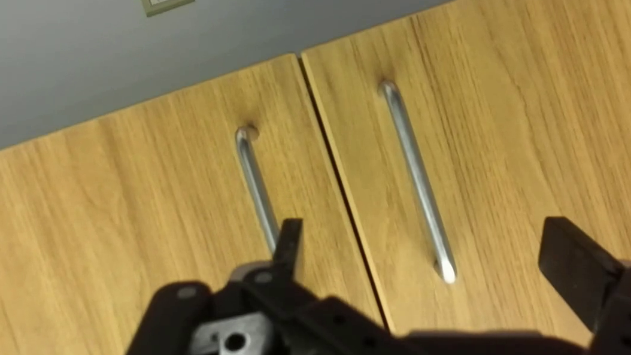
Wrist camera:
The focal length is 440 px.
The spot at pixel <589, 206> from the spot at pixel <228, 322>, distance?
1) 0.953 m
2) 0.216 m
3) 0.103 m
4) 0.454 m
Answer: 2) 0.216 m
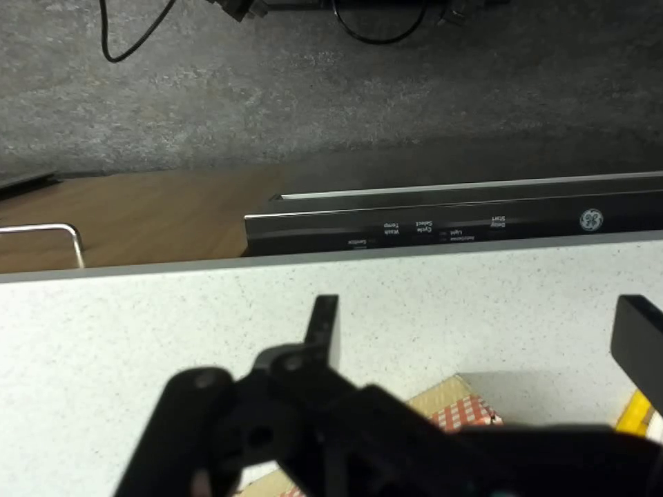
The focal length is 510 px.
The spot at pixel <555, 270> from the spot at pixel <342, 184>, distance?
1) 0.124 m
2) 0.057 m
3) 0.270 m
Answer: 3) 0.270 m
